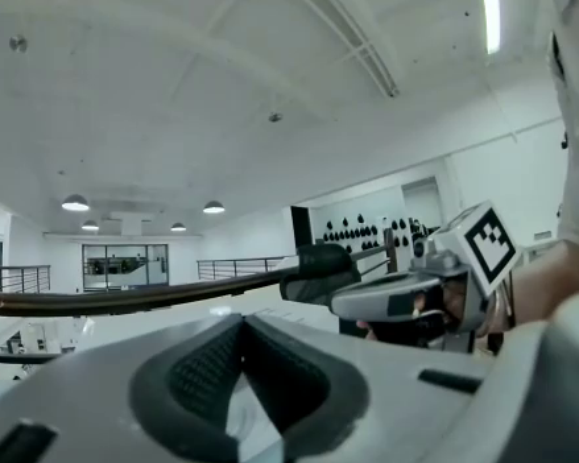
Estimate the real-world distance between the spot at pixel 160,66 and the spot at pixel 360,122.
(A) 3.59 meters (B) 5.99 meters (C) 2.15 meters
Answer: A
Measure the straight-line distance from the spot at pixel 305,264 to the spot at pixel 314,78.
(A) 3.00 meters (B) 1.64 meters
Answer: A
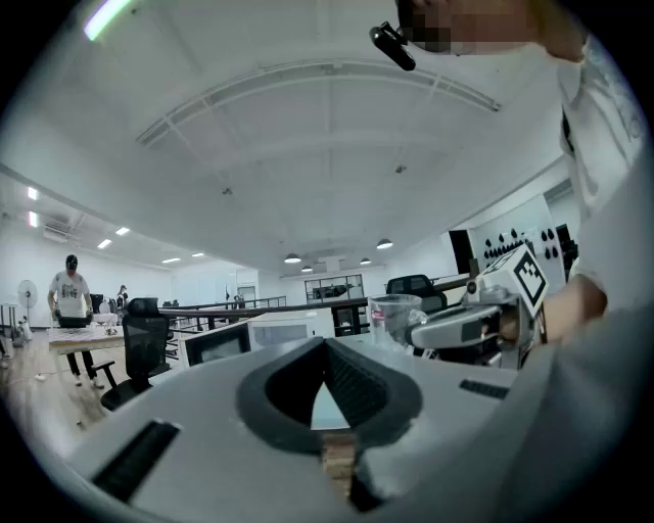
Estimate the real-world distance between the spot at pixel 304,171 and the spot at pixel 224,153.
(A) 0.97 meters (B) 1.53 meters
Answer: B
Measure the straight-line distance from the spot at pixel 304,129 to the spot at pixel 235,135.
(A) 0.54 meters (B) 0.39 meters (C) 1.07 meters (D) 0.76 meters
Answer: C
